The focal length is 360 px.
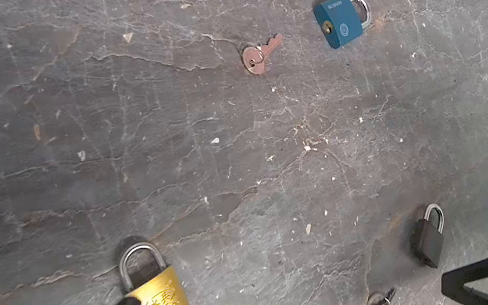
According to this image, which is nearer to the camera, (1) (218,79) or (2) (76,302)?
(2) (76,302)

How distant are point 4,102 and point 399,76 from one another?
0.981ft

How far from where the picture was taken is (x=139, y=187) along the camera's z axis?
219 mm

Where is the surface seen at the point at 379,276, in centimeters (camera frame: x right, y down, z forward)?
(11.1, 9.3, 28.4)

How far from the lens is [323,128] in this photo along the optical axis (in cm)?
28.1

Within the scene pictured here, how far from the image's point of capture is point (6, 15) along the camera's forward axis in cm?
20.4

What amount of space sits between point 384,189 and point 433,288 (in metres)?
0.100

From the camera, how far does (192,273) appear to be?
225 mm

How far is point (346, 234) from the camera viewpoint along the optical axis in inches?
10.88

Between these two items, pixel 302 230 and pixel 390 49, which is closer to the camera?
pixel 302 230

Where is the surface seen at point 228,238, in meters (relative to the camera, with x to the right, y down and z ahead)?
(-0.006, 0.049, 0.237)

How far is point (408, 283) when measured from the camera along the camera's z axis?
0.297m

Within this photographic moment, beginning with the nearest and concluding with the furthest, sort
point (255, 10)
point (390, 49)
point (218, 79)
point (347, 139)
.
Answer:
point (218, 79), point (255, 10), point (347, 139), point (390, 49)

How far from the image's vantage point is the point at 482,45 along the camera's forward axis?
1.373ft

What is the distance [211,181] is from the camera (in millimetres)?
237

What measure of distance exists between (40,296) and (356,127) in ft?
0.741

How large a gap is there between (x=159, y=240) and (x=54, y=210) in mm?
52

